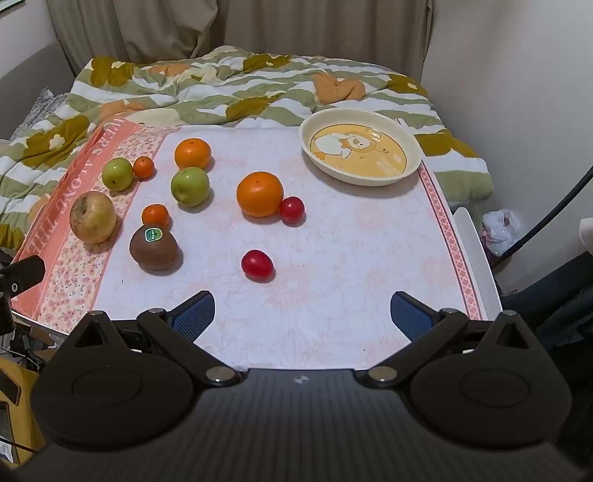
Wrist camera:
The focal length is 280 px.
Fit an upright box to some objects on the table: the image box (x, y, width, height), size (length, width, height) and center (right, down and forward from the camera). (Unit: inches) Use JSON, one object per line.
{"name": "brown avocado", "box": [129, 224, 50, 46], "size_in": [2.3, 1.7, 1.7], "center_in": [-6.6, 0.6, 11.8]}
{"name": "orange fruit", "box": [236, 172, 48, 45], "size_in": [2.2, 1.7, 1.9], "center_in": [-1.8, -2.0, 13.5]}
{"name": "green apple", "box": [171, 167, 39, 40], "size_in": [2.0, 1.4, 1.9], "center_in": [-5.5, -2.6, 13.8]}

